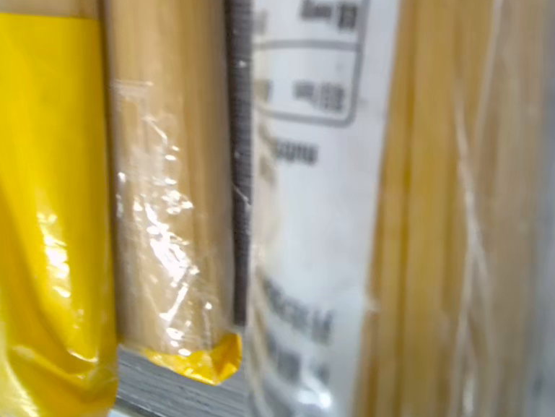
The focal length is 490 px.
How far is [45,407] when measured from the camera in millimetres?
200

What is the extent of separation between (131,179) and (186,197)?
0.020m

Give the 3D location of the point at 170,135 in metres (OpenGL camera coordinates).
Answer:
(-0.034, 0.024, -0.177)

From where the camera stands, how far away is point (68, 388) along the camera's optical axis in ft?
0.667

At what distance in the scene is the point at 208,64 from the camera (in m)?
0.174

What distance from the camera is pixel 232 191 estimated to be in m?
0.201

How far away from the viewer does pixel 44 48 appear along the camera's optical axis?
0.169 m

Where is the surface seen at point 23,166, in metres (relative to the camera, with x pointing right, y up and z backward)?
(-0.080, 0.015, -0.186)

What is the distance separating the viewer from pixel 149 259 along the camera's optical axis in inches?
7.71

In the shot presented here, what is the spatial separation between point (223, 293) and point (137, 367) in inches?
3.50

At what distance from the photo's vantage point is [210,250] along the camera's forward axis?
192mm

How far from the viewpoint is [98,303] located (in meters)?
0.200

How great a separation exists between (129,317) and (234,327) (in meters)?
0.039

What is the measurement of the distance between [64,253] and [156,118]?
5.3 cm

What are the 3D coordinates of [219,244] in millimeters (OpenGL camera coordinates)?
(-19, -11, -194)

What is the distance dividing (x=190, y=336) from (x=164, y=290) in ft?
0.061

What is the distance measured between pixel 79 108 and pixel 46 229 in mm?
40

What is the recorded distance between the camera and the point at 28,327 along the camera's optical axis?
198mm
